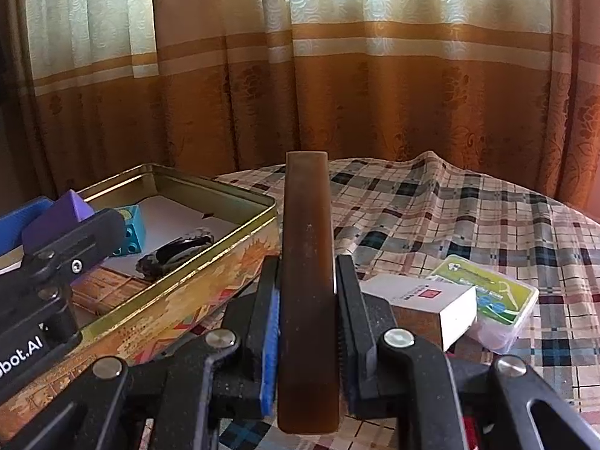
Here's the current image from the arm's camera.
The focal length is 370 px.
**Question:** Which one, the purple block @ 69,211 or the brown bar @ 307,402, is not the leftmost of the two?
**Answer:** The brown bar.

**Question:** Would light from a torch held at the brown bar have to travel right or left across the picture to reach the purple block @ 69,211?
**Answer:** Left.

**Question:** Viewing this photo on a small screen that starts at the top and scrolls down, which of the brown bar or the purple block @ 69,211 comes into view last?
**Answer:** The brown bar.

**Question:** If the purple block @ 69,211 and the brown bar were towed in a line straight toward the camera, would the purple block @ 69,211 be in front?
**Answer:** No.

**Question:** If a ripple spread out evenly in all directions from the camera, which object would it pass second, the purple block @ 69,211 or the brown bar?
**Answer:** The purple block.

